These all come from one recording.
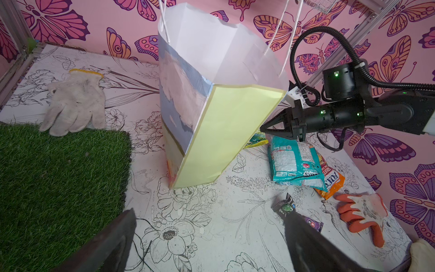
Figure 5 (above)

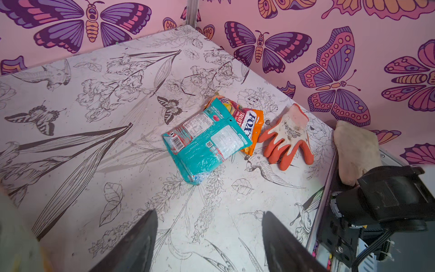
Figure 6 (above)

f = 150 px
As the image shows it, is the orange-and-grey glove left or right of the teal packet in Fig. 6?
right

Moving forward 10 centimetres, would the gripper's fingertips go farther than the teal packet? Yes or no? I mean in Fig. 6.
no

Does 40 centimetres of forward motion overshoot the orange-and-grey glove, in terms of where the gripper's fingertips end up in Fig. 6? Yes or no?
yes

